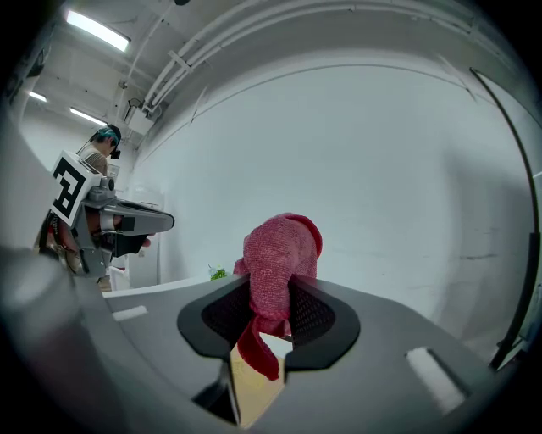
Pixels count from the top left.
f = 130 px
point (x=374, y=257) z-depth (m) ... 0.34
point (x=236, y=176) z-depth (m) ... 0.64
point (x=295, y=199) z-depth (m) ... 0.49
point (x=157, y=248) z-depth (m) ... 0.93
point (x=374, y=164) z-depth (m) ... 0.37
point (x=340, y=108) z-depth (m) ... 0.45
